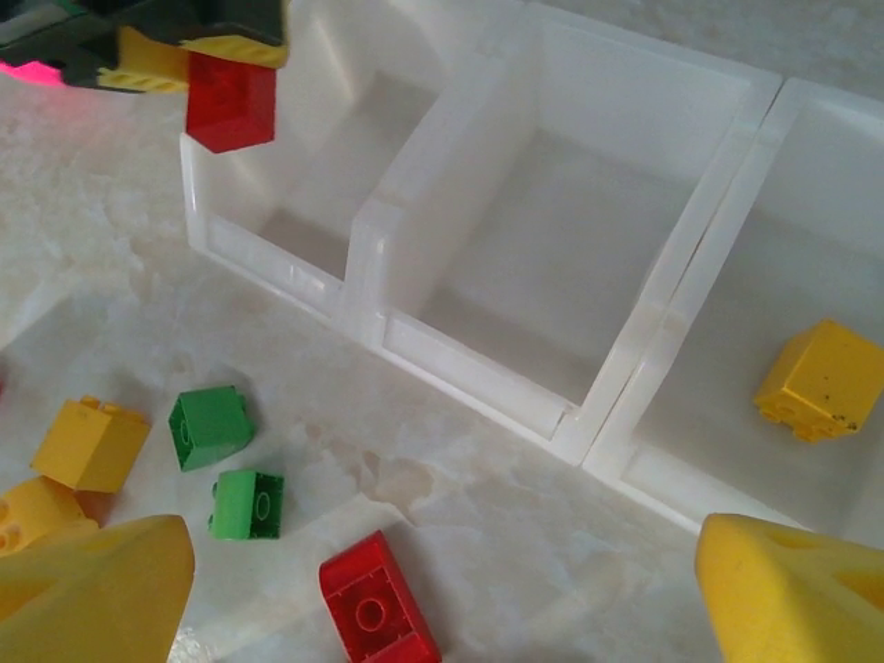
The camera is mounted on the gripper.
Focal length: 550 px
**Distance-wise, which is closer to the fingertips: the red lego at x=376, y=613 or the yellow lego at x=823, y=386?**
The red lego.

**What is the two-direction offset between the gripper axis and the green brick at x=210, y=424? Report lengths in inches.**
4.6 inches left and 3.4 inches down.

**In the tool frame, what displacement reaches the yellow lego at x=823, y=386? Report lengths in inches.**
6.2 inches right, 1.7 inches down and 4.9 inches forward.

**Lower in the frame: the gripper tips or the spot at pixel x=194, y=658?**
The spot at pixel x=194, y=658.

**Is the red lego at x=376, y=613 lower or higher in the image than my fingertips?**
Lower.

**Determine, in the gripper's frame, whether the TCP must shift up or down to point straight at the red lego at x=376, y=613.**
Down.

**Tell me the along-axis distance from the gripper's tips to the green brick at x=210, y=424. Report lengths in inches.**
6.3 inches.

